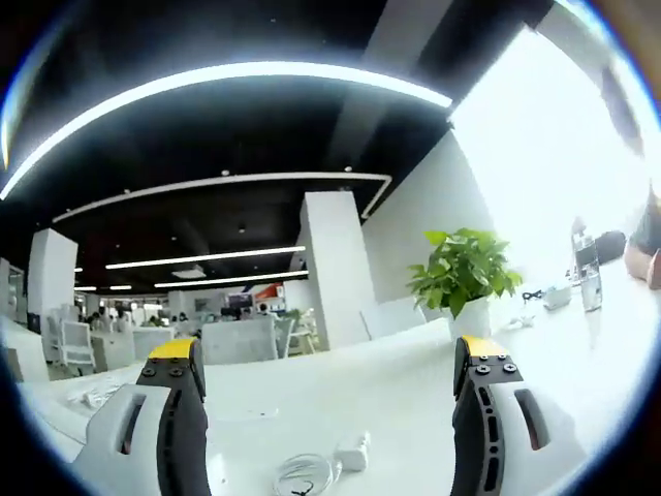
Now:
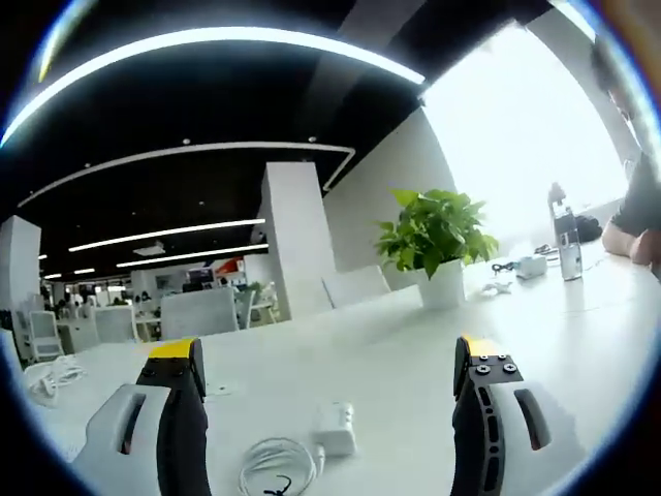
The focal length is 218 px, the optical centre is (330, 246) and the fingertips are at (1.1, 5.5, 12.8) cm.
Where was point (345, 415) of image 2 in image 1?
[361, 440]
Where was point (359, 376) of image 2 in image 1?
[382, 408]
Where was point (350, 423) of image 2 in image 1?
[364, 445]
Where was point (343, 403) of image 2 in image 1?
[363, 431]
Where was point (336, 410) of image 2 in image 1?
[355, 436]
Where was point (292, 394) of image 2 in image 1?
[322, 420]
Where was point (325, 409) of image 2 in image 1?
[346, 435]
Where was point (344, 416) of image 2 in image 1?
[361, 441]
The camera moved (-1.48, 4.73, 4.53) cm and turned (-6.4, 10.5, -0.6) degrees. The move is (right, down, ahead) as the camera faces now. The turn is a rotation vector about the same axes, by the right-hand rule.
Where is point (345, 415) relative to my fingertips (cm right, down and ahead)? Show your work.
In image 1: (361, 440)
Lens distortion: too large to triangulate
Depth ~ 15.2 cm
Right of the camera ~ 1.4 cm
Down from the camera ~ 15.3 cm
Offset = (right, down, depth) - fingertips = (1.4, 15.3, 15.2) - (1.1, 5.5, 12.8) = (0.3, 9.8, 2.4) cm
Is that point where the fingertips would close? no
